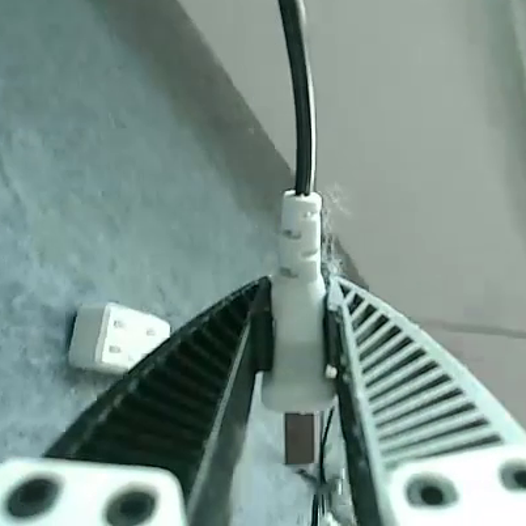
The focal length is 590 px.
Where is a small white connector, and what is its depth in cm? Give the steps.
Location: (114, 335)
Edges: (113, 373), (126, 308)
Apparent size = sqrt((126 - 113)^2 + (373 - 308)^2) = 66 px
Real size: about 3.1 cm
Distance = focal length * real size / apparent size = 590 * 3.1 / 66 = 27.7 cm
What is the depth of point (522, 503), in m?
0.070
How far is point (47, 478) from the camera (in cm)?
7.2
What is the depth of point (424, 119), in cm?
54.8
